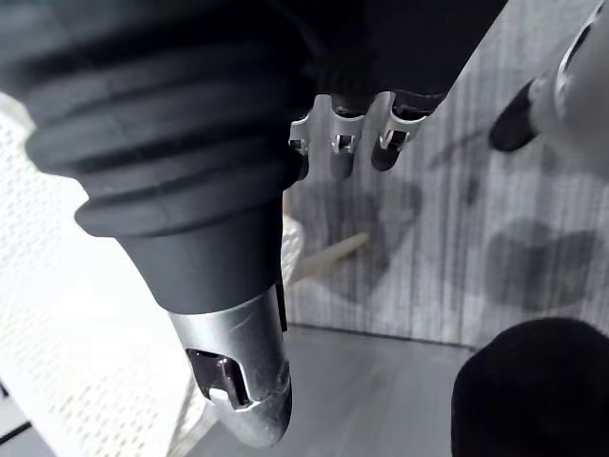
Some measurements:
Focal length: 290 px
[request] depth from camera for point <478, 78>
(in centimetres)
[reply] about 48.6 cm
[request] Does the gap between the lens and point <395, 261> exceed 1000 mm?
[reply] no
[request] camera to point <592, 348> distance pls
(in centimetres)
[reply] about 12.6 cm
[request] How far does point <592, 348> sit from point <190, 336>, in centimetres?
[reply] about 16.9 cm
